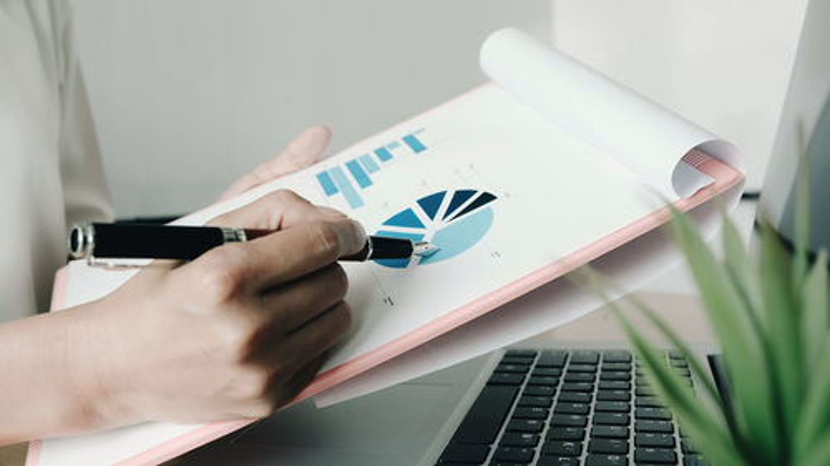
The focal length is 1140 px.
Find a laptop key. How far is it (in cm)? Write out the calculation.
Pixel: (487, 415)
Opposite edges: (463, 441), (510, 387)
Apparent span = √((510 − 463)² + (441 − 387)²) = 72 px
True span ≈ 3.3 cm
Depth = focal length × true span / apparent span = 1140 × 3.3 / 72 = 52.2 cm
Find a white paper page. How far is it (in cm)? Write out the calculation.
Pixel: (533, 310)
Opposite edges: (321, 407), (739, 194)
Apparent span = √((739 − 321)² + (407 − 194)²) = 469 px
True span ≈ 20.2 cm
Depth = focal length × true span / apparent span = 1140 × 20.2 / 469 = 49.1 cm
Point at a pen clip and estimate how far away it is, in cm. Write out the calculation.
Pixel: (117, 262)
Opposite edges: (87, 262), (148, 264)
Apparent span = √((148 − 87)² + (264 − 262)²) = 61 px
True span ≈ 2.5 cm
Depth = focal length × true span / apparent span = 1140 × 2.5 / 61 = 46.7 cm
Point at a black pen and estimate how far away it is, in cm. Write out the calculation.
Pixel: (205, 241)
Opposite edges: (68, 241), (437, 247)
Apparent span = √((437 − 68)² + (247 − 241)²) = 369 px
True span ≈ 14.2 cm
Depth = focal length × true span / apparent span = 1140 × 14.2 / 369 = 43.9 cm
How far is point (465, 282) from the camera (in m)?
0.47
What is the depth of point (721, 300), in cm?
29.5
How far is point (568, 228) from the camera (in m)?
0.48
